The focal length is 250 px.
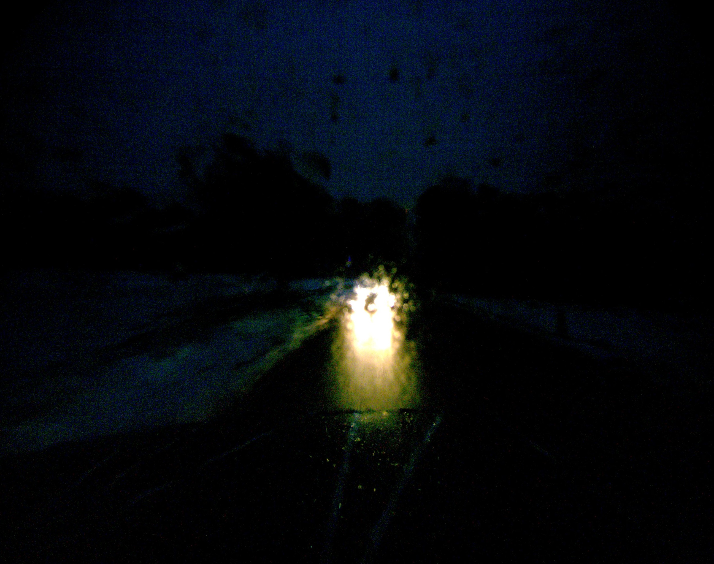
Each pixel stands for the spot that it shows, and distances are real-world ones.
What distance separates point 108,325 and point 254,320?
145 inches

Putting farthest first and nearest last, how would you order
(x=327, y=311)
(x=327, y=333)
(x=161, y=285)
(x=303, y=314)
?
(x=161, y=285)
(x=327, y=311)
(x=303, y=314)
(x=327, y=333)

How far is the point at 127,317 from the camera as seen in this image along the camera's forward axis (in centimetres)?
780

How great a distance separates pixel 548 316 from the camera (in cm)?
2039

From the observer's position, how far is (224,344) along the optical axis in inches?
243

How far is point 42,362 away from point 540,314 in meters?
27.3

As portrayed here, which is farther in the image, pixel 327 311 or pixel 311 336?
pixel 327 311

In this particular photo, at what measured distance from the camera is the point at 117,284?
56.0 ft

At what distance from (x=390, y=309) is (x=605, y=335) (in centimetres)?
1140

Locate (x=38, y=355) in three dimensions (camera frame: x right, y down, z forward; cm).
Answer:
(-586, 129, 460)

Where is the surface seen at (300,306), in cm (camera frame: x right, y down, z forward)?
(-295, 113, 1278)

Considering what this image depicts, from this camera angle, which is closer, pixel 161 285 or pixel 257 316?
pixel 257 316

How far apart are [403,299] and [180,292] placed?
15739 mm

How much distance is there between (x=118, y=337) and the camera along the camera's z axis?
5932 millimetres

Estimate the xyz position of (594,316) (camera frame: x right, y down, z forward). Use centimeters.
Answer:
(2052, 278, 2179)

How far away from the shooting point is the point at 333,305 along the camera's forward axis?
1564cm

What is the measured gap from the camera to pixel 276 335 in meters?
7.35

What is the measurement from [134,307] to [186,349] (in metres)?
5.63

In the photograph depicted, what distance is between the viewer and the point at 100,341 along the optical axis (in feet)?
18.2

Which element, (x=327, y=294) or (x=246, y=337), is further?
(x=327, y=294)

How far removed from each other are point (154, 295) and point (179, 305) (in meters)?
3.23

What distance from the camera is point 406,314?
41.5 feet

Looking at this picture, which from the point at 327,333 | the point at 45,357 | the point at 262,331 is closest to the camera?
the point at 45,357
